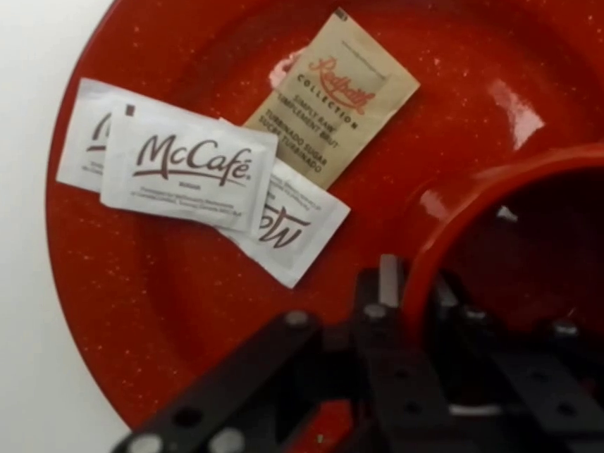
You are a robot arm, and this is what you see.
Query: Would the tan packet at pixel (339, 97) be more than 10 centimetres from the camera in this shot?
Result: yes
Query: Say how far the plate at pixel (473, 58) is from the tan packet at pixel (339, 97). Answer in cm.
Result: 5.3 centimetres
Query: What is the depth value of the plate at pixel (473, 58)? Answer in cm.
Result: Roughly 19.9 centimetres from the viewpoint.
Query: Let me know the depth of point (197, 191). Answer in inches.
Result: 8.0 inches or so.
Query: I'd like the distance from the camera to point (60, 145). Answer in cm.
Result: It's 19.7 centimetres away.
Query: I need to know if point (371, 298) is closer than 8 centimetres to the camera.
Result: no
